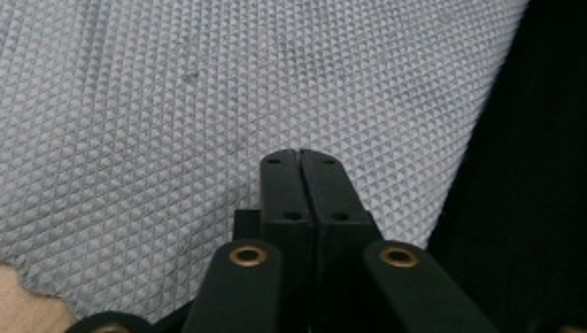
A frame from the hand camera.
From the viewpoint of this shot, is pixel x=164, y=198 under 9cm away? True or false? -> False
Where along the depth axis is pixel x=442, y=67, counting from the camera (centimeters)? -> I'd estimate 16.4cm.
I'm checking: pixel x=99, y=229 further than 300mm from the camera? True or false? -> False
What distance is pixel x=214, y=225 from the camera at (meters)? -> Roughly 0.122m from the viewpoint.
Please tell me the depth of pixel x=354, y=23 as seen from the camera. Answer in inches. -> Approximately 6.5in.
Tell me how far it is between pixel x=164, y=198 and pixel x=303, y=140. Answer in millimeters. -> Around 47mm.
